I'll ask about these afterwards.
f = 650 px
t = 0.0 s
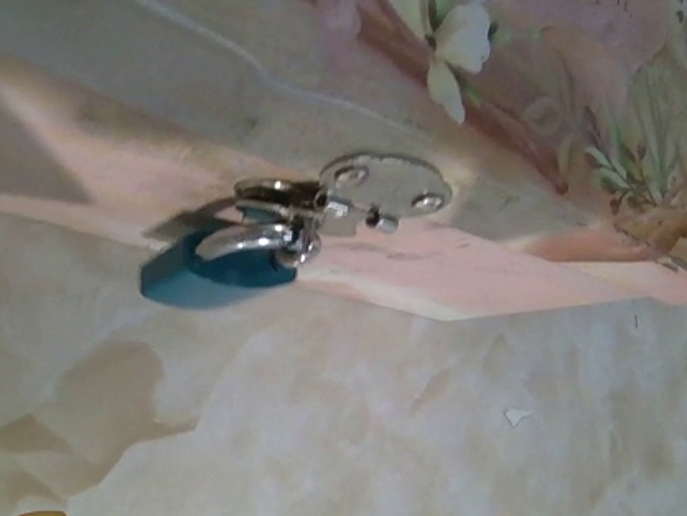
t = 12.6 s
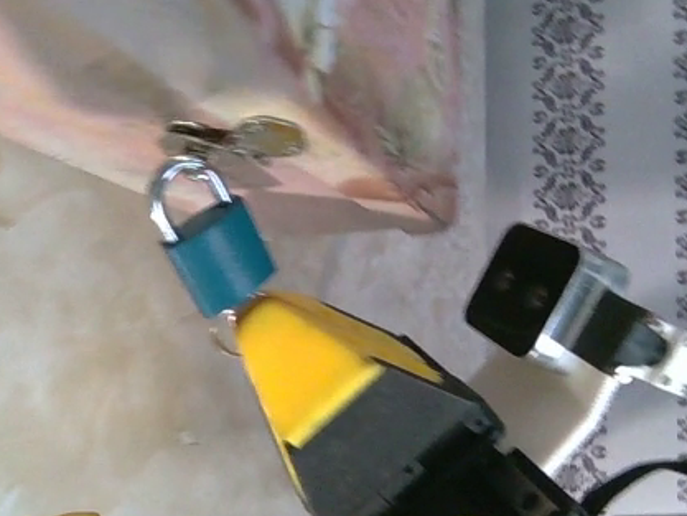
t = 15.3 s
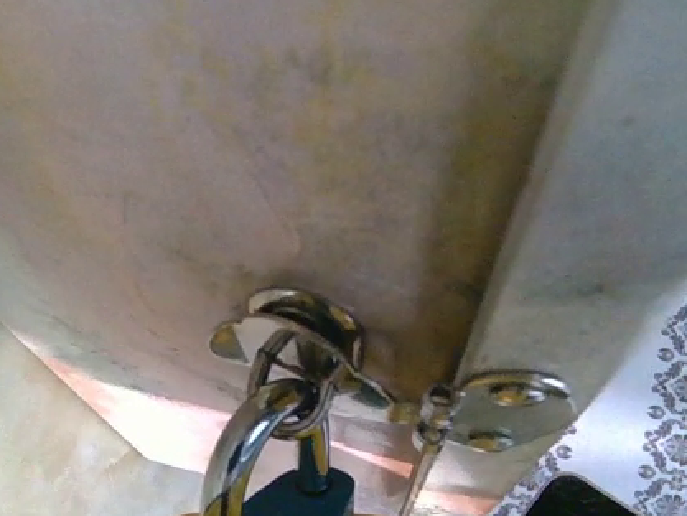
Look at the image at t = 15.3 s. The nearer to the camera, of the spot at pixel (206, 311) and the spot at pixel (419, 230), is the spot at pixel (419, 230).
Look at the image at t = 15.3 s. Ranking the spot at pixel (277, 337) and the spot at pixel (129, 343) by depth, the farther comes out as the spot at pixel (129, 343).
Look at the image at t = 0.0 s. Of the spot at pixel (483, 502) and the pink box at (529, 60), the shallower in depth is the pink box at (529, 60).
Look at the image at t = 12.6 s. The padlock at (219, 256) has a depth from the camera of 16.6 cm.
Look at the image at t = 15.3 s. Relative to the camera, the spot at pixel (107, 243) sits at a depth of 6.8 cm.
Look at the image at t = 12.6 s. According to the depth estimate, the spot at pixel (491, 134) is 76.4 cm from the camera.
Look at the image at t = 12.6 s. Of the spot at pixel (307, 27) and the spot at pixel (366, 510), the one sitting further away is the spot at pixel (366, 510).
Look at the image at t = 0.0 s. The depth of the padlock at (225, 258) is 11.5 cm.
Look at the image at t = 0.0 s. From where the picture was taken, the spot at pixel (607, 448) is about 28.6 cm away.
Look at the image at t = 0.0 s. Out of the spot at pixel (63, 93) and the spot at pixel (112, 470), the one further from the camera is the spot at pixel (112, 470).
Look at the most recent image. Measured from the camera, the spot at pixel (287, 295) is 6.7 cm away.
